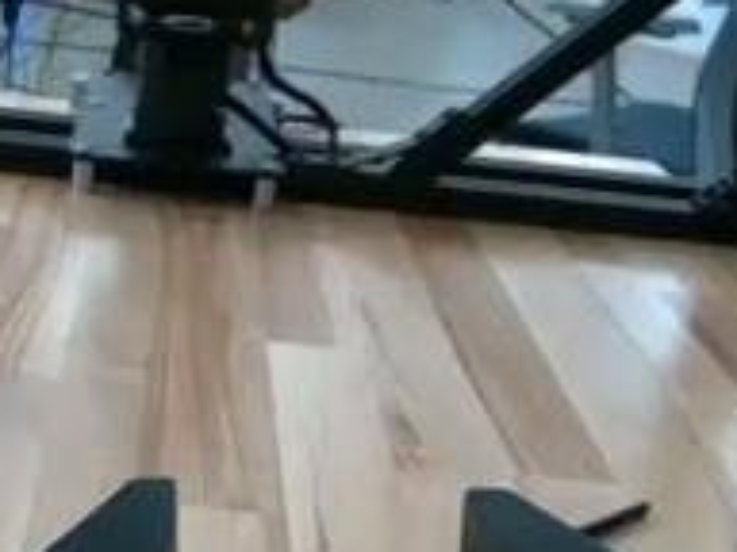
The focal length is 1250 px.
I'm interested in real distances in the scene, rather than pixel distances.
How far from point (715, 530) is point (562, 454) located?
67 millimetres

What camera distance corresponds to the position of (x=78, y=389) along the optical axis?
50.2 centimetres

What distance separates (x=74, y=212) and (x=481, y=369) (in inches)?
10.17

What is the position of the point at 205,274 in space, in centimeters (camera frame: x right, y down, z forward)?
(-8.5, -0.1, 63.8)

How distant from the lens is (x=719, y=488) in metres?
0.510

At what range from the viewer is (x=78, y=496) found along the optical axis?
16.81 inches

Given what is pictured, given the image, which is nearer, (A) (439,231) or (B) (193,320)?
(B) (193,320)

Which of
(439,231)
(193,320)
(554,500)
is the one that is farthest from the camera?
(439,231)

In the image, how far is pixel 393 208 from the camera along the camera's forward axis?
78.9 centimetres

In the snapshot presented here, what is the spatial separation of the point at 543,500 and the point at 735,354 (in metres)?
0.208

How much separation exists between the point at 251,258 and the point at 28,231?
0.398 feet

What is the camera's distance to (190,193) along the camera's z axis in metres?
0.754

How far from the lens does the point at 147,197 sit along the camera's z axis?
0.742 meters

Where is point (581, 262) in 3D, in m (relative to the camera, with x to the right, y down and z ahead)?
(0.121, -0.007, 0.747)

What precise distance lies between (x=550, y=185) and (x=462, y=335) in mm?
229

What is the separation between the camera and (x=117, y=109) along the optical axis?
80.5cm

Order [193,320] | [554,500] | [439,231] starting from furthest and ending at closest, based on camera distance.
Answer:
[439,231] → [193,320] → [554,500]

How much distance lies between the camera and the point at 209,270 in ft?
2.114

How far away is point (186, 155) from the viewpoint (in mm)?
747

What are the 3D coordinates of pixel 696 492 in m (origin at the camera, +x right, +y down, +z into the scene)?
(0.127, 0.086, 0.503)

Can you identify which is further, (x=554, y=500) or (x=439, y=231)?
(x=439, y=231)

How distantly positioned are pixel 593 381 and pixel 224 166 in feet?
0.889
